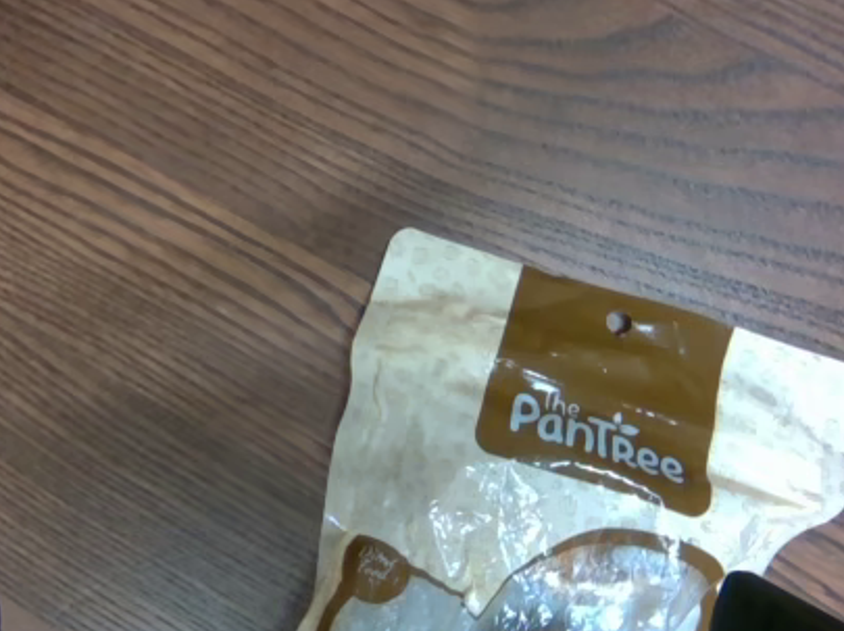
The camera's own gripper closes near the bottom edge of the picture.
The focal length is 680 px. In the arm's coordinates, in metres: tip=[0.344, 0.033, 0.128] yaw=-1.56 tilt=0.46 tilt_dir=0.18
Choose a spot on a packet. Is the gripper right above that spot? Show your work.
Packet: at (597, 444)
Spot straight below the gripper: (369, 479)
Offset right in the image ≈ 0.066 m
Offset up in the image ≈ 0.013 m
Image right, in the arm's axes = (cos(yaw), sin(yaw)) = (cos(-1.56), sin(-1.56)) = (0.011, -1.000)
Image up, in the arm's axes = (-sin(yaw), cos(yaw)) = (1.000, 0.011)
Move = offset right × image right + offset up × image up = 0.066 × (0.011, -1.000) + 0.013 × (1.000, 0.011) = (0.014, -0.066) m
Target = tip + move = (0.344, 0.033) + (0.014, -0.066) = (0.358, -0.033) m
Distance to move = √(0.014² + (-0.066)²) = 0.067 m
Lined up (within 0.02 m)? 0.067 ≥ 0.02, so no
